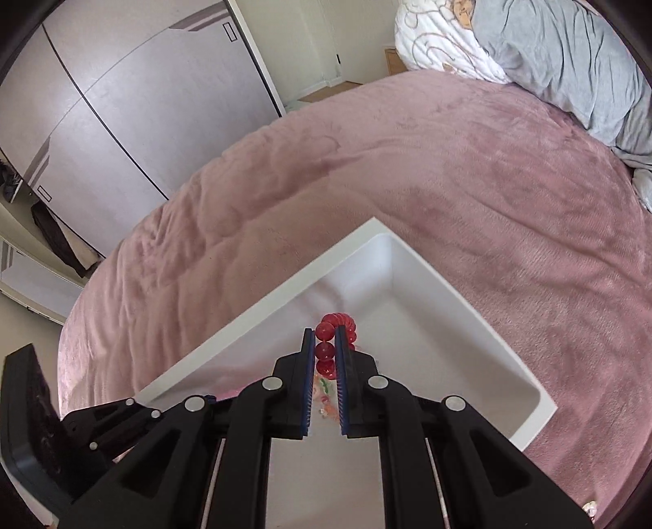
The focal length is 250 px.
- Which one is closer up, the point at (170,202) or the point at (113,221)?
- The point at (170,202).
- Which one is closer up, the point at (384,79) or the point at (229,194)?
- The point at (229,194).
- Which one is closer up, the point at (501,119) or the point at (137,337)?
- The point at (137,337).
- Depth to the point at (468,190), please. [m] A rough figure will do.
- 0.29 meters.
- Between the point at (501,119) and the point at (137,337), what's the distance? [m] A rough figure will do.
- 0.77 meters.
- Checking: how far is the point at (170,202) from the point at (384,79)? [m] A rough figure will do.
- 0.56 meters.
